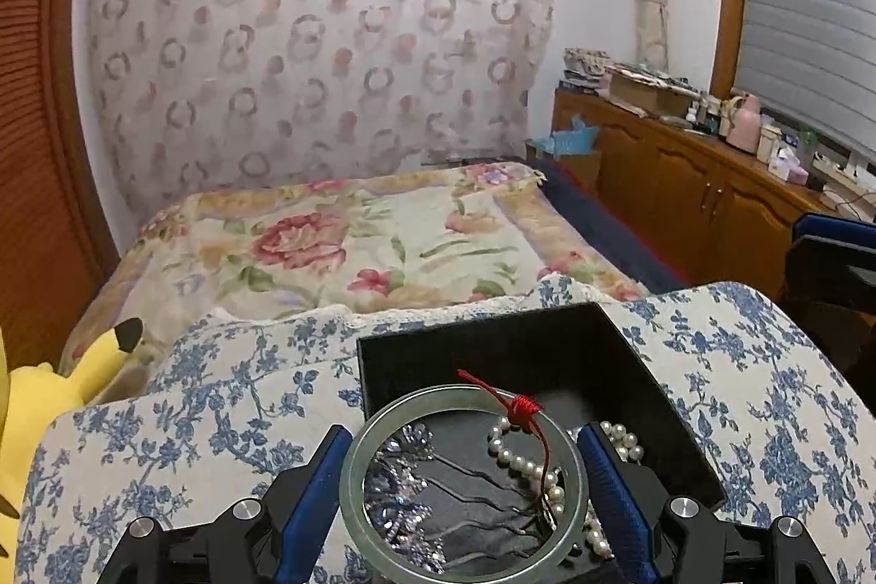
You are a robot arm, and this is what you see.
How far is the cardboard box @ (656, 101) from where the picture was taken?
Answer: 1284 mm
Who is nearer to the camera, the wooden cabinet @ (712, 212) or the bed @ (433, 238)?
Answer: The bed
